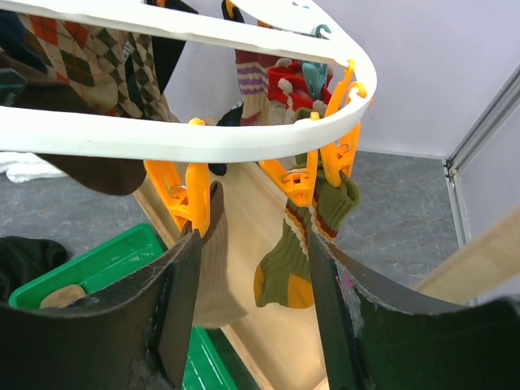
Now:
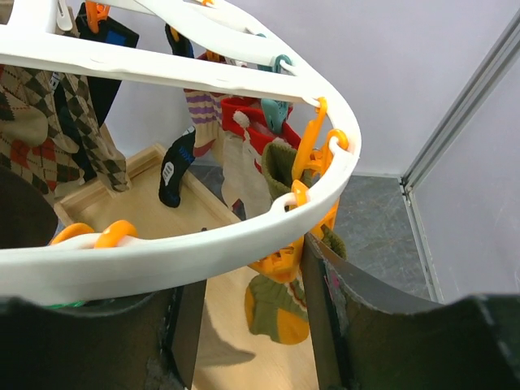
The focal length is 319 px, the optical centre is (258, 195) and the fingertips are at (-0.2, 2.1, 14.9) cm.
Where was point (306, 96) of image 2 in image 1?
[338, 58]
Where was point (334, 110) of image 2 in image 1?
[360, 69]
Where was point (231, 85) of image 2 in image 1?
[275, 47]
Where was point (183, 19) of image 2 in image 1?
out of view
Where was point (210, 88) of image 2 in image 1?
[257, 49]
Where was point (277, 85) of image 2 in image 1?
[313, 48]
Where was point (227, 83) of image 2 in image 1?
[270, 45]
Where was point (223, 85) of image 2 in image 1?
[268, 47]
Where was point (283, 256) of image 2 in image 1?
[302, 180]
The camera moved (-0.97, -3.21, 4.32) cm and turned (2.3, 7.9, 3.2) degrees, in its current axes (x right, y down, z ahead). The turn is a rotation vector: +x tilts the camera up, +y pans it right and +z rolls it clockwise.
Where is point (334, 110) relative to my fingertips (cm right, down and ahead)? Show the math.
In image 1: (360, 69)
Lens distortion: small
Without the rotation = (360, 69) rotated by (-2.3, -7.9, -3.2) degrees = (306, 83)
Shift in x = 306 - 334 = -28 px
Pixels from centre = 306 - 258 = 48 px
Depth = (focal length * move right - pixels from centre * move ahead) / shift = (319 * (-0.97) - 48 * 4.32) / (-28) = (-309.43 - 207.36) / (-28) = -516.79 / (-28) = 18.5 cm
Right of the camera = (x - centre x) * depth / focal length = (334 - 258) * 18.5 / 319 = 4.4 cm
Down from the camera = (y - centre y) * depth / focal length = (110 - 195) * 18.5 / 319 = -4.9 cm
From the fingertips = (right, down, depth) - fingertips = (4.4, -4.9, 18.5) - (-0.2, 2.1, 14.9) = (4.6, -7.0, 3.6) cm
Between the fingers? no
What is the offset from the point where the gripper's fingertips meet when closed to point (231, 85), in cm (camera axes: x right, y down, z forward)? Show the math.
In image 1: (275, 47)
Lens distortion: small
Without the rotation = (275, 47) rotated by (-2.3, -7.9, -3.2) degrees = (223, 62)
Shift in y = 62 - 85 = -23 px
Pixels from centre = 62 - 195 = -133 px
Depth = (focal length * move down - pixels from centre * move ahead) / shift = (319 * (-3.21) - (-133) * 4.32) / (-23) = (-1023.99 - (-574.56)) / (-23) = -449.43 / (-23) = 19.5 cm
Right of the camera = (x - centre x) * depth / focal length = (231 - 258) * 19.5 / 319 = -1.7 cm
Down from the camera = (y - centre y) * depth / focal length = (85 - 195) * 19.5 / 319 = -6.7 cm
From the fingertips = (right, down, depth) - fingertips = (-1.7, -6.7, 19.5) - (-0.2, 2.1, 14.9) = (-1.5, -8.8, 4.6) cm
Between the fingers? no
